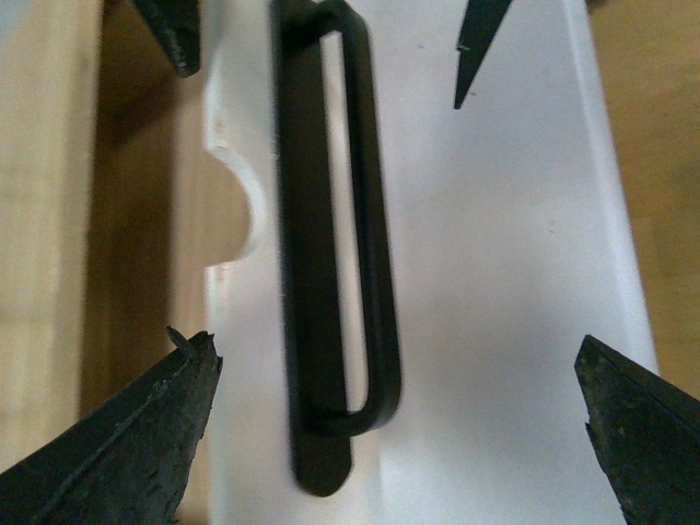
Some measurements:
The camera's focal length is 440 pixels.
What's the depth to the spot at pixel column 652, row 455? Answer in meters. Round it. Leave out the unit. 0.08
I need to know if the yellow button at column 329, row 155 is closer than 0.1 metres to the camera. not in view
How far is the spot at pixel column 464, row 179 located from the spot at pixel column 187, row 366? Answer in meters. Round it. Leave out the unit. 0.28
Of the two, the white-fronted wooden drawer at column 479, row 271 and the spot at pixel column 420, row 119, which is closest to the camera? white-fronted wooden drawer at column 479, row 271
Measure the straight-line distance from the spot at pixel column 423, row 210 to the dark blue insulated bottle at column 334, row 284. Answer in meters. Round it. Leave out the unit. not found
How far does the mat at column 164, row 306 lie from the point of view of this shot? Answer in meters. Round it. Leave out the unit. mat not found
